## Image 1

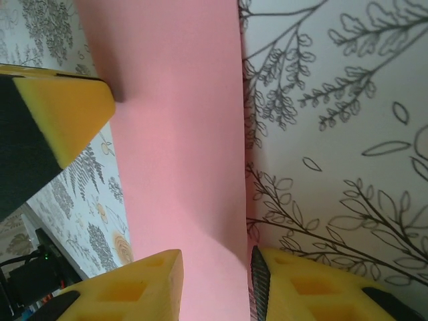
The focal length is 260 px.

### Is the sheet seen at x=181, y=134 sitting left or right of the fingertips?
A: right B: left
B

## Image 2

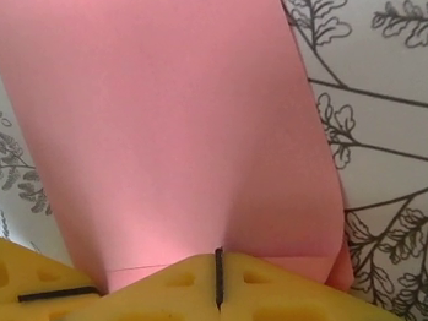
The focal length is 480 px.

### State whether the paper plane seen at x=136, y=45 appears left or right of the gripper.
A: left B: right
A

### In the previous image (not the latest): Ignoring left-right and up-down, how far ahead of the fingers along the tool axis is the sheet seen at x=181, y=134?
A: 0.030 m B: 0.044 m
A

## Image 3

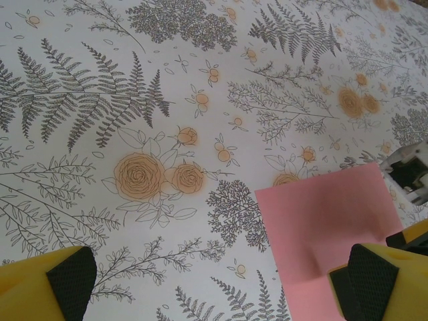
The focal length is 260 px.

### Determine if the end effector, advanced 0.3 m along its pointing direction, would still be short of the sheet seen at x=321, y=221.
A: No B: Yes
A

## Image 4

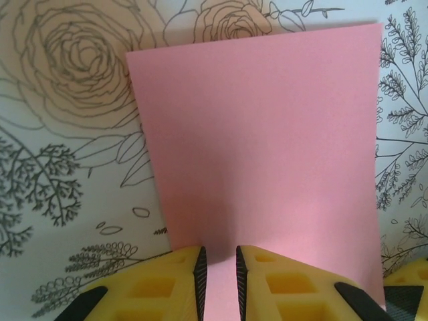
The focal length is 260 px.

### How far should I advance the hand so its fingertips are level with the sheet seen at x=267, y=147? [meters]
0.016 m.

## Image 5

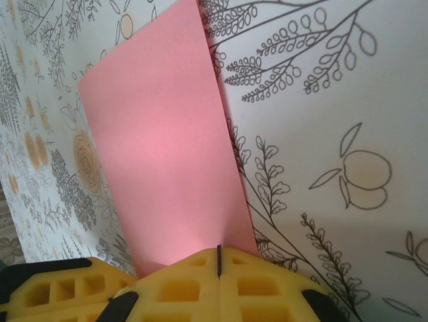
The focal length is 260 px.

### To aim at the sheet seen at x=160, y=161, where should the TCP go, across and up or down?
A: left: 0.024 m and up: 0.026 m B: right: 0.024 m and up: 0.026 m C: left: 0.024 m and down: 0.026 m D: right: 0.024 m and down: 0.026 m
A

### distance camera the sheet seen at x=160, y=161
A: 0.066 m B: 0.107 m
B

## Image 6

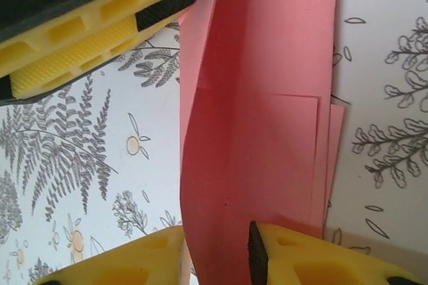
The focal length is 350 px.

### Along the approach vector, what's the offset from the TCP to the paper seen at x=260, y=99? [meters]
0.021 m.

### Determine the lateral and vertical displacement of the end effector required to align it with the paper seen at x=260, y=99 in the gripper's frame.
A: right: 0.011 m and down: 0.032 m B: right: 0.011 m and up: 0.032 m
B

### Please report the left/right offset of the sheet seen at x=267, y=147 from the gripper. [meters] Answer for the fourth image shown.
Right: 0.016 m.

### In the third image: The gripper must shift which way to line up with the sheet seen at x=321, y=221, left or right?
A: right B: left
A

